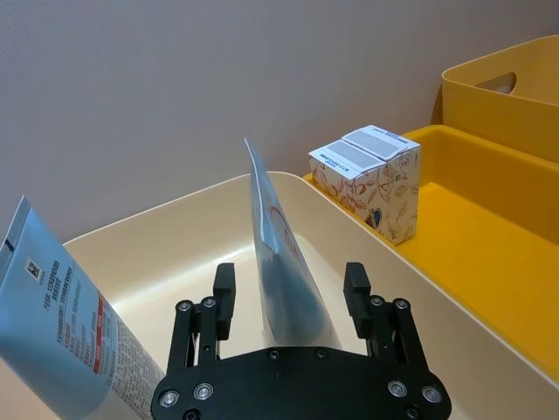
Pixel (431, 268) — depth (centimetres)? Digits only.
30.5
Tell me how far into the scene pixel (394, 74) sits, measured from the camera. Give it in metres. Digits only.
0.354
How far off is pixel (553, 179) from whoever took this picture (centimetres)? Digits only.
27.9
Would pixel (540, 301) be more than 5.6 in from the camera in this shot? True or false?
true
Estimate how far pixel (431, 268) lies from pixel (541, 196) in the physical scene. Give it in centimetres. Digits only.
11.1
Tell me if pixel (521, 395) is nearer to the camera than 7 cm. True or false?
false
